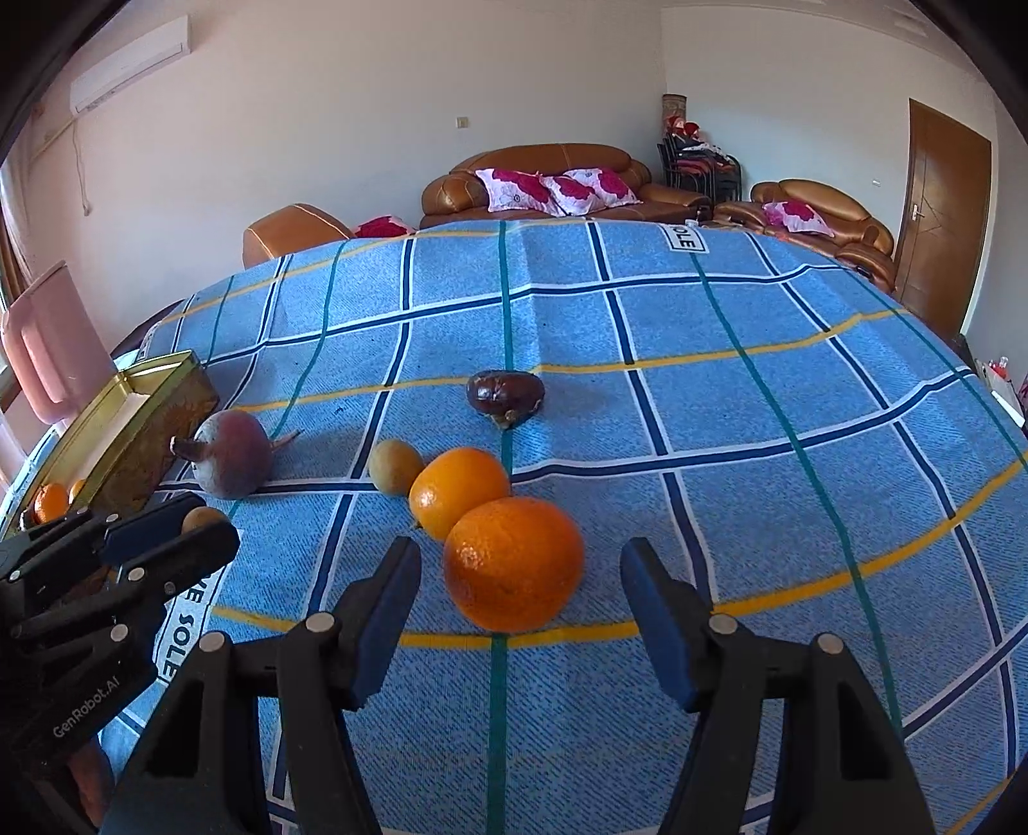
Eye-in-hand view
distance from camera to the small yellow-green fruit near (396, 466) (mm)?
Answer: 169 mm
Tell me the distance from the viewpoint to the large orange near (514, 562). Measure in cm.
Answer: 10.7 cm
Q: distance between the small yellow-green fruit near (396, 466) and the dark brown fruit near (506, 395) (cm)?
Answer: 6.1 cm
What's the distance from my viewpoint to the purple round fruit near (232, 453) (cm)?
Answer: 16.0 cm
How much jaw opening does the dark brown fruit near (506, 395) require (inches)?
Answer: 1.5 in
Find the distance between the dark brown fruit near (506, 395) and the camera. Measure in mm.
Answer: 187 mm
